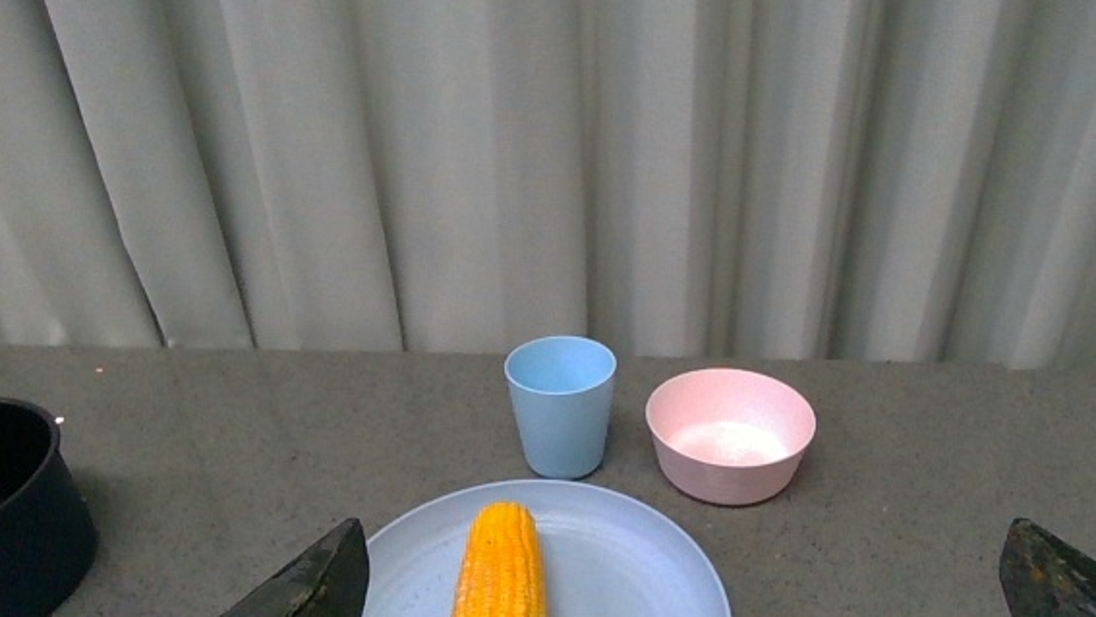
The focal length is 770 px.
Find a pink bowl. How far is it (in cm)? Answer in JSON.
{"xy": [731, 428], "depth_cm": 59.3}
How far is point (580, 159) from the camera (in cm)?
63.2
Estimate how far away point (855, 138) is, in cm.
62.8
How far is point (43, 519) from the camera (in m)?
0.437
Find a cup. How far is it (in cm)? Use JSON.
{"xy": [559, 376], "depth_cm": 56.9}
